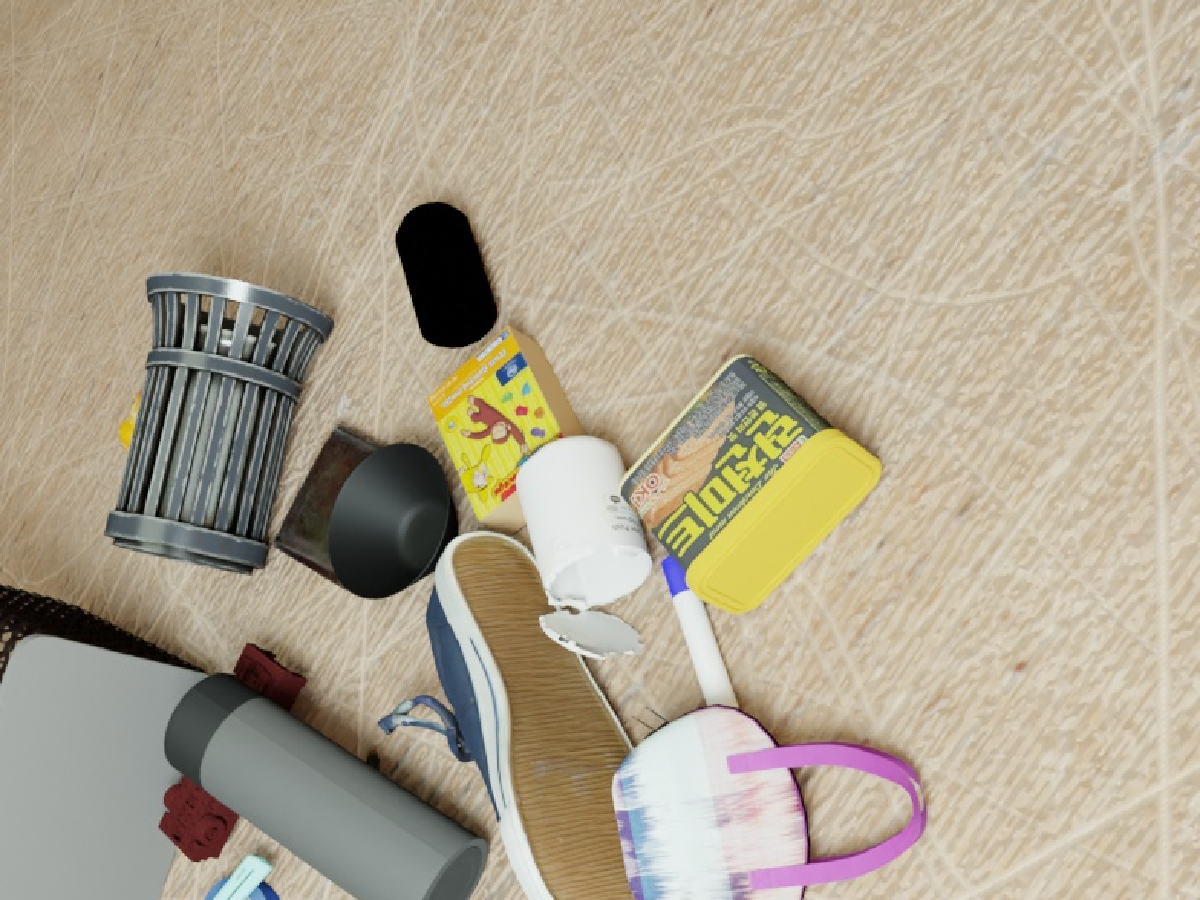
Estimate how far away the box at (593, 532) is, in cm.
94.7
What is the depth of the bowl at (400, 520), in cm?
108.6
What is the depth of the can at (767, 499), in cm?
88.9
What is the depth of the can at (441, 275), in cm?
112.8
